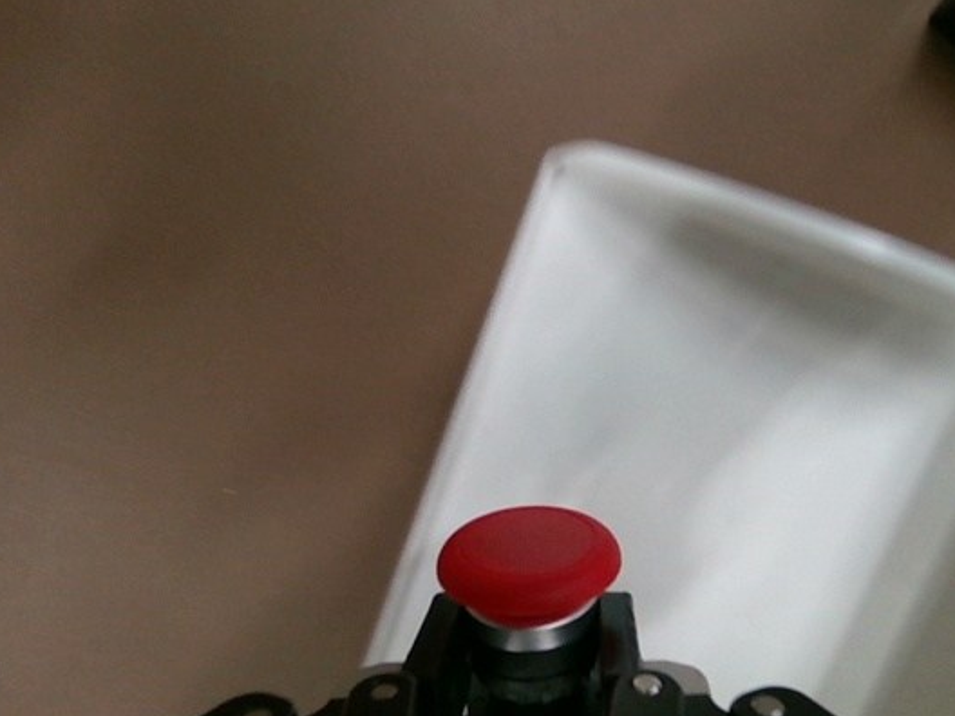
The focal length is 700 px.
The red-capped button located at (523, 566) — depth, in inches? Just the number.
5.5
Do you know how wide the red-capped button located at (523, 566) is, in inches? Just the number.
1.5
